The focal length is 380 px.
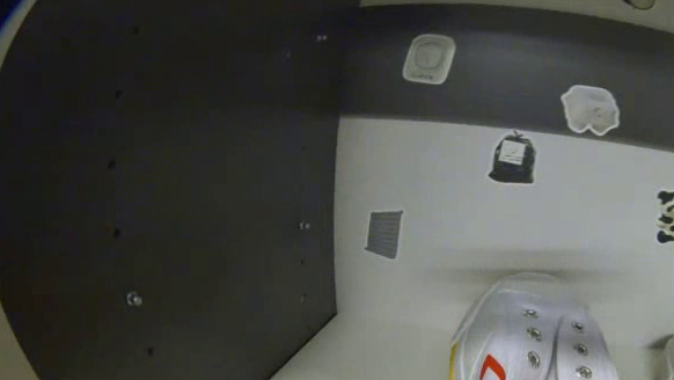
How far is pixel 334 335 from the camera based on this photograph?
0.325m

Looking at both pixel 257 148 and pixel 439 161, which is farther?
pixel 439 161

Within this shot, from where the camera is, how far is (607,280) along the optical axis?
0.260m

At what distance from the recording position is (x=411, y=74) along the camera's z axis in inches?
12.42

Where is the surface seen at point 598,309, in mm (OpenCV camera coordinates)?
(239, 128, 266)

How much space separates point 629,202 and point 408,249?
8.35 inches

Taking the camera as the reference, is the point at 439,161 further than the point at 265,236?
Yes

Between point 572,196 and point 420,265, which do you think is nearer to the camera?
point 572,196

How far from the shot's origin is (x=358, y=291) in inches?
14.36

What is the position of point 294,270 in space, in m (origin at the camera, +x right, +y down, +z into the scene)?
(-0.036, 0.070, 0.292)

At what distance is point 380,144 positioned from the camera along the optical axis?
1.104ft

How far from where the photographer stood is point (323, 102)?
0.307m

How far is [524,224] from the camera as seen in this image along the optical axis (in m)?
0.290

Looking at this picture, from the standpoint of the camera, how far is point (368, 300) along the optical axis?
14.24 inches

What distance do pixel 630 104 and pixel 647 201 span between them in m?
0.101

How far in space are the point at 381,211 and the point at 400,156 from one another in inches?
2.37

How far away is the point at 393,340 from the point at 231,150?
0.237m

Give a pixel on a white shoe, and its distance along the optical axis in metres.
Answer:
(544, 367), 0.139 metres
